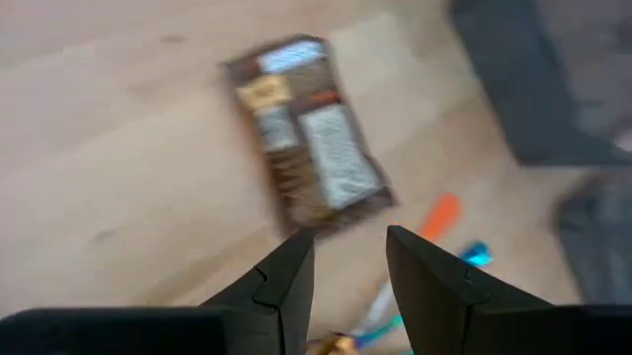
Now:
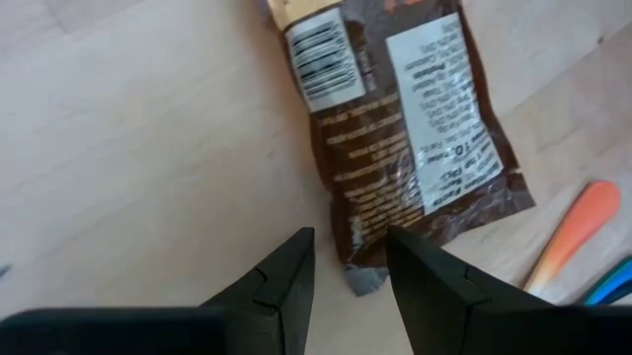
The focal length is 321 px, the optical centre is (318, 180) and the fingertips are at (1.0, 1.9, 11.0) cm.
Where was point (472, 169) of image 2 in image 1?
[361, 184]
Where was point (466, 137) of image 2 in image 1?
[355, 166]
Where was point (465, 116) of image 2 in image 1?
[353, 155]
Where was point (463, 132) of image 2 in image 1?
[353, 164]
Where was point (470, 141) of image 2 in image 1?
[358, 169]
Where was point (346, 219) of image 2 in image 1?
[288, 207]
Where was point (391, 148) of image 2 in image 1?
[310, 171]
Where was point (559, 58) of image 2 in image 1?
[412, 124]
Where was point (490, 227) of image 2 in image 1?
[372, 218]
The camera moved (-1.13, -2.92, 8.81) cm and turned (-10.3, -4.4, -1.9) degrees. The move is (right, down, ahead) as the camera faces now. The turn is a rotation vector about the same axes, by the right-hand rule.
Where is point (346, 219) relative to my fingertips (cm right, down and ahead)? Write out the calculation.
In image 1: (288, 207)
Lens distortion: small
With the camera's turn undone = (288, 207) rotated by (10.3, 4.4, 1.9) degrees = (313, 149)
Parallax in y = 149 - 219 = -70 px
Pixels from centre = 149 - 180 = -31 px
Depth = (focal length · move down - pixels from centre · move ahead) / parallax = (321 · (-2.92) - (-31) · 8.81) / (-70) = (-937.32 - (-273.11)) / (-70) = -664.21 / (-70) = 9.5 cm
Right of the camera = (x - centre x) · depth / focal length = (346 - 318) · 9.5 / 321 = 0.8 cm
Down from the camera = (y - centre y) · depth / focal length = (219 - 180) · 9.5 / 321 = 1.2 cm
From the fingertips = (right, down, depth) - fingertips = (0.8, 1.2, 9.5) - (1.0, 1.9, 11.0) = (-0.2, -0.7, -1.5) cm
Between the fingers? maybe
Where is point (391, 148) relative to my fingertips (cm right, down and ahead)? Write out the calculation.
In image 1: (310, 171)
Lens distortion: small
With the camera's turn undone = (310, 171) rotated by (10.3, 4.4, 1.9) degrees = (336, 112)
Parallax in x = 336 - 391 = -55 px
Pixels from centre = 336 - 318 = 18 px
Depth = (focal length · move right - pixels from centre · move ahead) / parallax = (321 · (-1.13) - 18 · 8.81) / (-55) = (-362.73 - 158.58) / (-55) = -521.31 / (-55) = 9.5 cm
Right of the camera = (x - centre x) · depth / focal length = (391 - 318) · 9.5 / 321 = 2.2 cm
Down from the camera = (y - centre y) · depth / focal length = (148 - 180) · 9.5 / 321 = -0.9 cm
From the fingertips = (right, down, depth) - fingertips = (2.2, -0.9, 9.5) - (1.0, 1.9, 11.0) = (1.2, -2.8, -1.5) cm
Between the fingers? no
